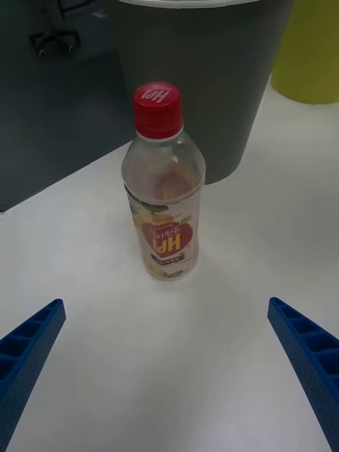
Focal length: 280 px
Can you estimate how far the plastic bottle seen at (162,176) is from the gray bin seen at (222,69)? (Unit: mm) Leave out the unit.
145

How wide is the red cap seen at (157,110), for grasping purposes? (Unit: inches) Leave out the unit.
1.1

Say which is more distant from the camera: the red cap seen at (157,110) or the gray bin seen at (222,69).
gray bin

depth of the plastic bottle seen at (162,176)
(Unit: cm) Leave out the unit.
19.6

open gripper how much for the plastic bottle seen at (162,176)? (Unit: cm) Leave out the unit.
6.3

